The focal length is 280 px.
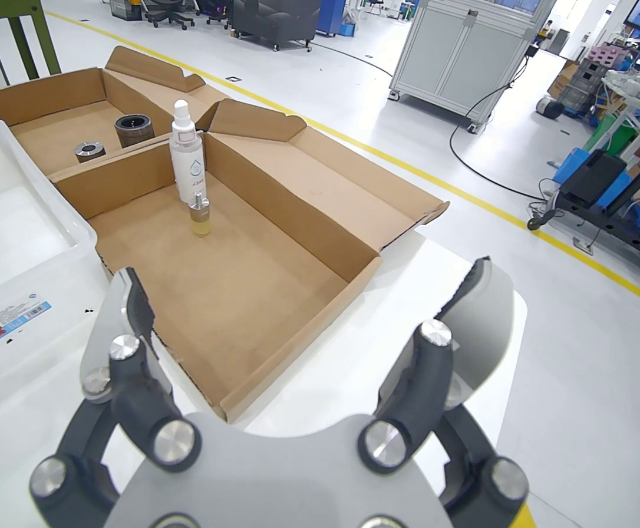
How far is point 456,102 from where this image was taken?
248.5 cm

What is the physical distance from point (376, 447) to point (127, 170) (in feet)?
1.386

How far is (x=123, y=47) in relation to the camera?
493 millimetres

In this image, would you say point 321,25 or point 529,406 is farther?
point 321,25

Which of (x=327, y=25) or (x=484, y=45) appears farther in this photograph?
(x=327, y=25)

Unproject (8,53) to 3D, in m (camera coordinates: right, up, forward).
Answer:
(-2.735, 1.853, 1.906)

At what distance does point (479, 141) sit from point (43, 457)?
3.072 metres

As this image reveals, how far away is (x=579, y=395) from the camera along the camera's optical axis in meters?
1.093

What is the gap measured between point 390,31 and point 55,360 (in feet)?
23.936

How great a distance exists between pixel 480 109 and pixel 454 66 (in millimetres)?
438

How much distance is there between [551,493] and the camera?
0.865m

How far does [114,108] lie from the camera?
1.670 feet

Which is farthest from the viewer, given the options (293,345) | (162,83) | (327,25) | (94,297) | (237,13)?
(327,25)

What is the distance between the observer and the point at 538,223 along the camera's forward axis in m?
1.660

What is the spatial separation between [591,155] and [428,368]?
7.593ft

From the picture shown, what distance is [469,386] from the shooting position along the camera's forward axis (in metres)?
0.089

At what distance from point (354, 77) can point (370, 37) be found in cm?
273.1

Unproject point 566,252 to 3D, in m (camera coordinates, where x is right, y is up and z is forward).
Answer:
(1.428, 0.065, 1.685)

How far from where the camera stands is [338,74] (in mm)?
3000

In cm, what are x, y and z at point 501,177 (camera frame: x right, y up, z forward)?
(133.1, 63.9, 211.2)

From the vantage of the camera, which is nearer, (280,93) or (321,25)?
(280,93)

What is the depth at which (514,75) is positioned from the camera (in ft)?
7.285

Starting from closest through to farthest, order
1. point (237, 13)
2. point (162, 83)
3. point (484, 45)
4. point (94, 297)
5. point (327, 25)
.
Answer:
point (94, 297) < point (162, 83) < point (484, 45) < point (237, 13) < point (327, 25)
